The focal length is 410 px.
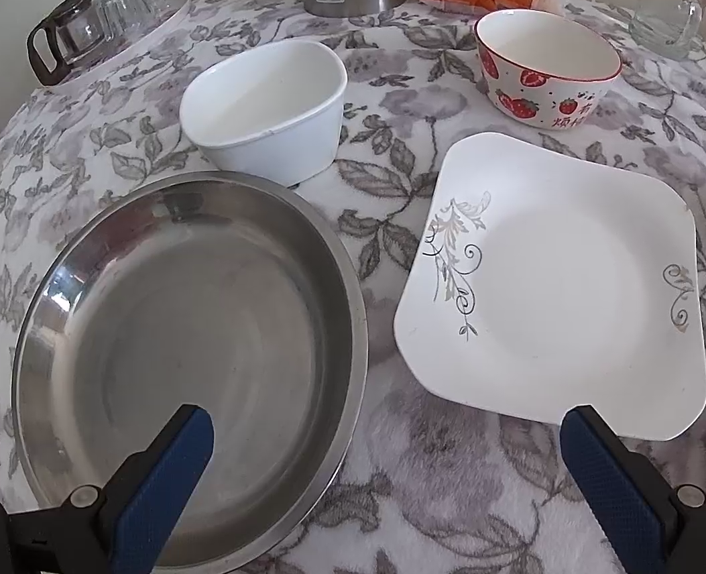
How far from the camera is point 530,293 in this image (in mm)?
212

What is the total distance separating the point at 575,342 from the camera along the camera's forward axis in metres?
0.195

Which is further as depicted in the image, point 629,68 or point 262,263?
point 629,68

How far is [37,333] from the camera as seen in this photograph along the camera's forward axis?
0.219 metres

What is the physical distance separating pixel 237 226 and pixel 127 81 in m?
0.333

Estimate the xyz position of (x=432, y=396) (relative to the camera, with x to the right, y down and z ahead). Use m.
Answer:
(0.039, 0.055, 0.198)

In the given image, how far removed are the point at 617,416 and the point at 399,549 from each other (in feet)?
0.396

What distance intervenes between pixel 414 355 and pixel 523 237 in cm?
10.7

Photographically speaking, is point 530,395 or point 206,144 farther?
point 206,144

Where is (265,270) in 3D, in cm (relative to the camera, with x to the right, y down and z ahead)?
(-5.3, -1.0, 24.7)

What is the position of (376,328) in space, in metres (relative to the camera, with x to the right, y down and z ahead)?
(0.013, 0.022, 0.220)

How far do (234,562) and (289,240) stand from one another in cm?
17.4

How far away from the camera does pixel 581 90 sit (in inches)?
8.71

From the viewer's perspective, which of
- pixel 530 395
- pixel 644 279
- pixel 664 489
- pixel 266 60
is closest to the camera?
pixel 664 489

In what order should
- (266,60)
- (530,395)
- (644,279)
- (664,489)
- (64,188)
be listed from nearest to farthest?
(664,489)
(530,395)
(644,279)
(266,60)
(64,188)

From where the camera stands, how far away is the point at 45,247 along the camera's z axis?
292mm

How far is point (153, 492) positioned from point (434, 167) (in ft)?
0.825

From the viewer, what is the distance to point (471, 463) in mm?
180

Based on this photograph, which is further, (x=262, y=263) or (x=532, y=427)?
(x=262, y=263)

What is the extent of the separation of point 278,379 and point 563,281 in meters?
0.167

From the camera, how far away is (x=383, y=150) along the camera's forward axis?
0.282 m

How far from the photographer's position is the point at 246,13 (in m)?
0.442

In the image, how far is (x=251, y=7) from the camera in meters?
0.450
